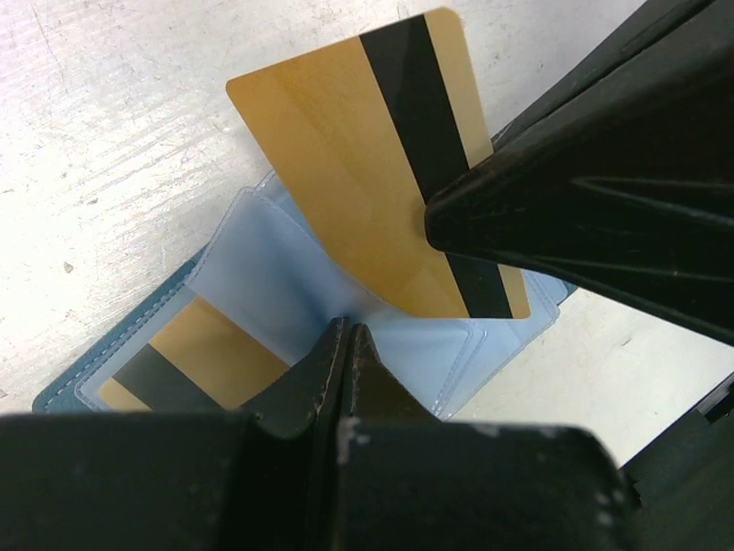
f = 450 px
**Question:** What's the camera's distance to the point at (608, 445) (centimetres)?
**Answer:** 20.6 cm

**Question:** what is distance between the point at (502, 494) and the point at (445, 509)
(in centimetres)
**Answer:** 0.4 cm

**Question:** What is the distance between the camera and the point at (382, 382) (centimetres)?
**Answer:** 9.3 cm

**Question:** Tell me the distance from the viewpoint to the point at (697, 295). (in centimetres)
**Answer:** 8.4 cm

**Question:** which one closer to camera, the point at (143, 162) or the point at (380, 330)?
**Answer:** The point at (143, 162)

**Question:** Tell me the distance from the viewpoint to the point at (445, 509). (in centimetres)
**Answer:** 3.0 cm

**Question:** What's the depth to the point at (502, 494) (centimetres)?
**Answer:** 3.0 cm

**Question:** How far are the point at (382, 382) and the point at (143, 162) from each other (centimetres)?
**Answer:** 9.4 cm

